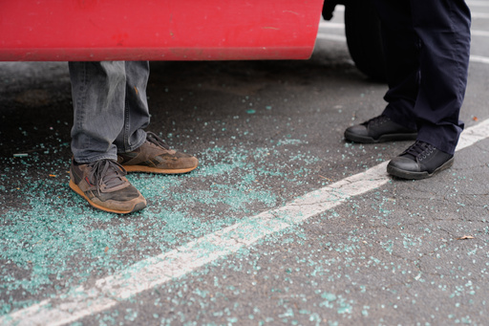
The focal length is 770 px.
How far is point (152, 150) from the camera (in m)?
2.455
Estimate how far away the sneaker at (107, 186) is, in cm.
223.5
